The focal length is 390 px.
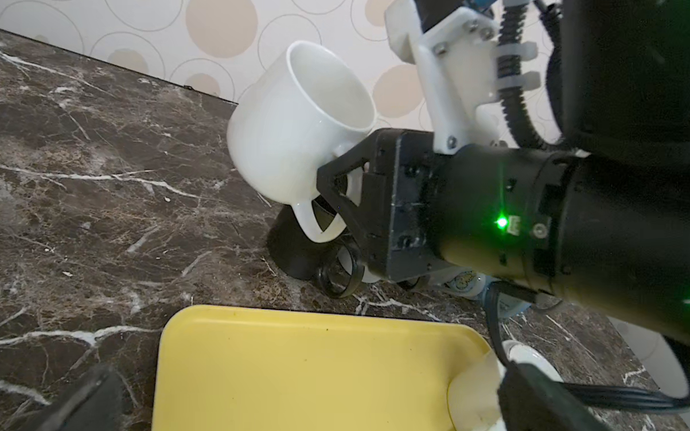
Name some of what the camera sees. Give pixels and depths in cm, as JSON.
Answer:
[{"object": "mug", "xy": [289, 130], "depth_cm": 25.2}]

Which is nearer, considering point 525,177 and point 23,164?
point 525,177

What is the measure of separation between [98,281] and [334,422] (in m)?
0.230

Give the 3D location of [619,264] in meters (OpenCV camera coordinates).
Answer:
(0.089, 0.014, 0.136)

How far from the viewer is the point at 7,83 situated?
1.274 feet

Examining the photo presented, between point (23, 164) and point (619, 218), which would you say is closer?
point (619, 218)

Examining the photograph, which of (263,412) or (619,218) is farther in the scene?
(263,412)

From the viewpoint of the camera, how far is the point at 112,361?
0.289 metres

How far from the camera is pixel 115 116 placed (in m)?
0.440

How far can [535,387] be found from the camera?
0.090 meters

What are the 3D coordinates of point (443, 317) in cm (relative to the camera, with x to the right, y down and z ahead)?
(12.0, 11.6, 51.6)

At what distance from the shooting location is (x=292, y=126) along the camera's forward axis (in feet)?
0.819

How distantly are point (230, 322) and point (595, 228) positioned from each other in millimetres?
298

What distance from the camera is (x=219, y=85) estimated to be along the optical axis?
604mm

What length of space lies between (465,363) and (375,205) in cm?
35.6

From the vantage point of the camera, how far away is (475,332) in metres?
0.501

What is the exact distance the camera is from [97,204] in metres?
0.359

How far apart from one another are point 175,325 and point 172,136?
249mm
